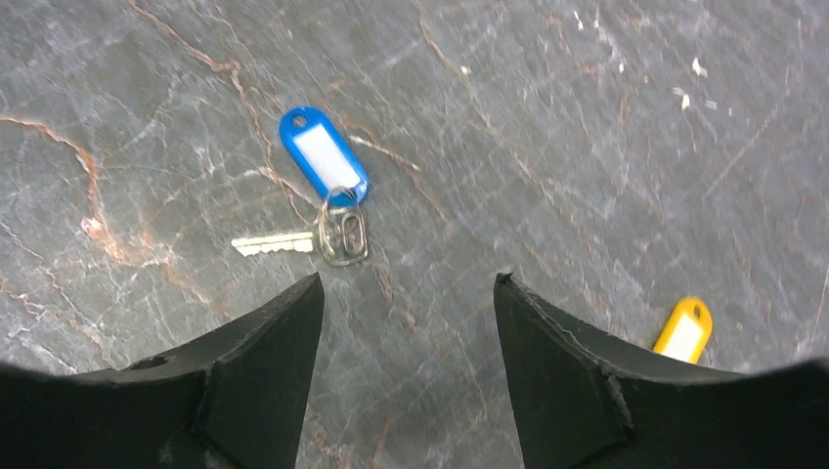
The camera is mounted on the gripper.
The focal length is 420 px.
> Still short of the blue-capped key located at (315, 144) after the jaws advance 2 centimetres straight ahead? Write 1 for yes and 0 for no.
1
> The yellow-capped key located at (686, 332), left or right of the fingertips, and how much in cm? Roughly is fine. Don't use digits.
right: thirteen centimetres
